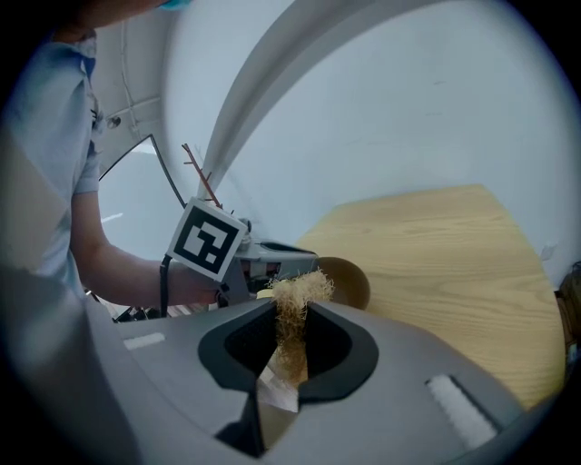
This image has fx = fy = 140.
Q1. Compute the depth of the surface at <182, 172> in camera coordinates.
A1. ~1683 millimeters

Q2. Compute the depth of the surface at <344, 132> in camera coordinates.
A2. ~414 millimeters

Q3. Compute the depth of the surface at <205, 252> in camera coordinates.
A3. ~114 millimeters

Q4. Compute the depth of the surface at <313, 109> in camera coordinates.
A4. ~422 millimeters

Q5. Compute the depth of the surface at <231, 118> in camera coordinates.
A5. ~628 millimeters

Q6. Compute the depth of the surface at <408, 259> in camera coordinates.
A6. ~192 millimeters

